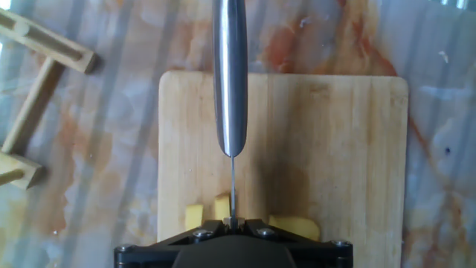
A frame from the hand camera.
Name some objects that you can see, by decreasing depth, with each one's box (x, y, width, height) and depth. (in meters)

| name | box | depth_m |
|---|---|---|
| wooden cutting board | [158, 71, 250, 196] | 0.316 |
| yellow potato piece | [268, 215, 52, 26] | 0.305 |
| yellow potato piece | [214, 194, 17, 26] | 0.303 |
| yellow potato piece | [185, 204, 18, 27] | 0.299 |

